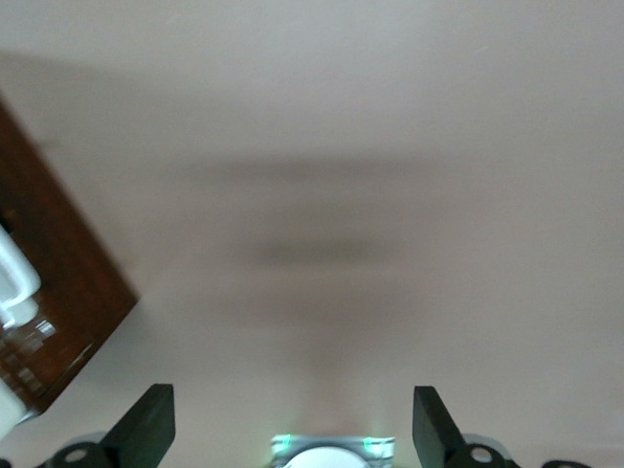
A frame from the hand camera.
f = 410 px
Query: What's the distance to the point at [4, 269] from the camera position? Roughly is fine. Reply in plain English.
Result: 369 millimetres, roughly.
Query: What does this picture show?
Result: It shows a gripper's view of a mostly bare, pale surface, with a dark brown wood-like corner and some white items at the left.
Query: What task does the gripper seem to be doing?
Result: No clear task; it isn't visibly holding anything.
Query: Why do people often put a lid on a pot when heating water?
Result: A lid keeps heat in, so the water boils faster.
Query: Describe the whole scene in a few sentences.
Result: A plain, pale surface with soft, blurry shadows fills most of the view. At the left edge is the corner of a dark brown, wood-like object with some white and shiny items by it. Two dark gripper fingers and a pale rounded part with greenish glints show along the bottom.
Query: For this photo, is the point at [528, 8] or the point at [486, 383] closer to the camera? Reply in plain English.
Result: The point at [528, 8] sits closer.
